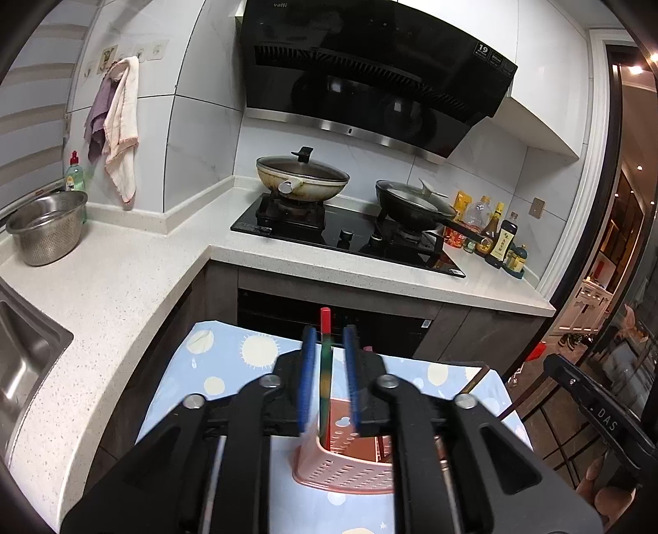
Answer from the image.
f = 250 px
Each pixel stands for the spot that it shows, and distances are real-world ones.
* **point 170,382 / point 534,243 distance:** 1.43 m.
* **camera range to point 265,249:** 0.61 m.
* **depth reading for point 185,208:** 0.63 m.
